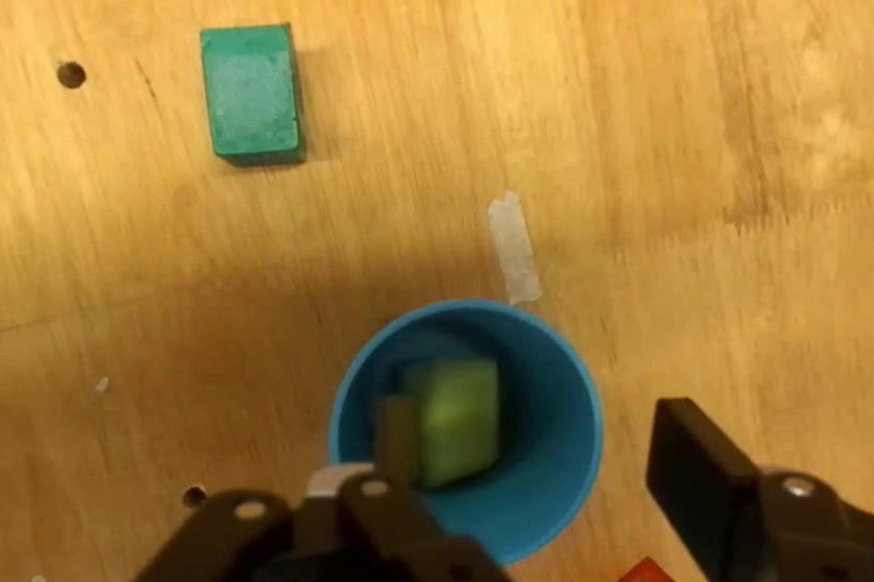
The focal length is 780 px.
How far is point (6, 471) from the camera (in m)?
0.294
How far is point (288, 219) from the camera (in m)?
0.286
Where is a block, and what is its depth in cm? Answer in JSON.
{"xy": [244, 51], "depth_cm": 24.6}
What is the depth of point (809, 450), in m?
0.312
